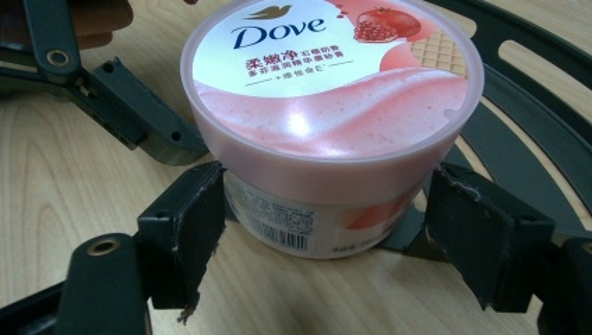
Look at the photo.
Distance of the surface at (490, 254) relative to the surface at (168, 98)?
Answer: roughly 193 millimeters
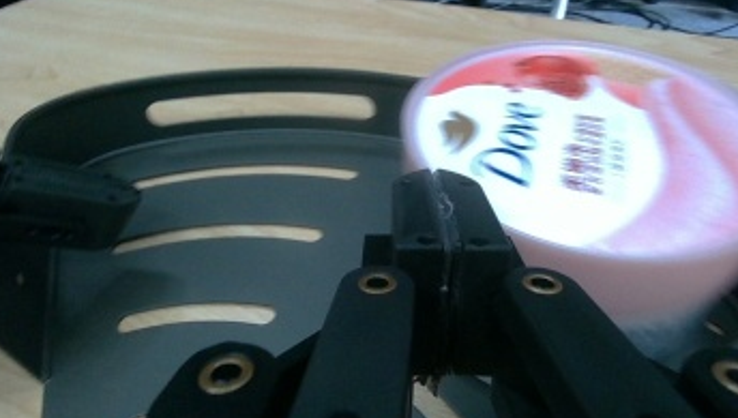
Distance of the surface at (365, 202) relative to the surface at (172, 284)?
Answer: roughly 85 millimeters
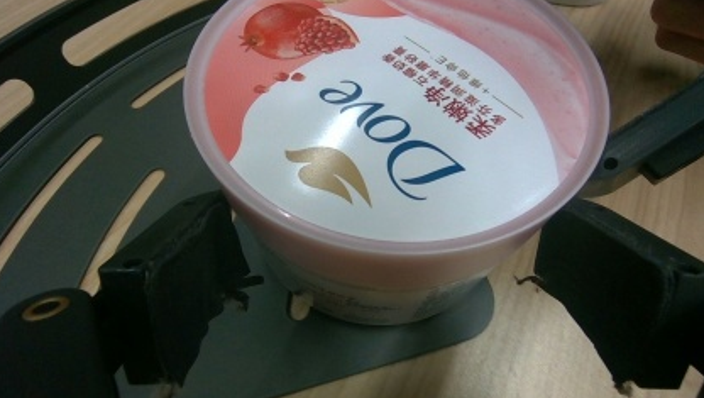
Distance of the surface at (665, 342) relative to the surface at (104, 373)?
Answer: roughly 88 millimeters
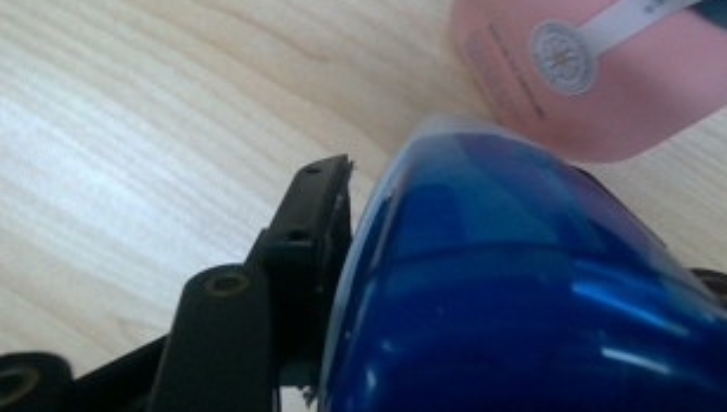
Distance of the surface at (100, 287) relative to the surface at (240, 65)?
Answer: roughly 103 millimeters
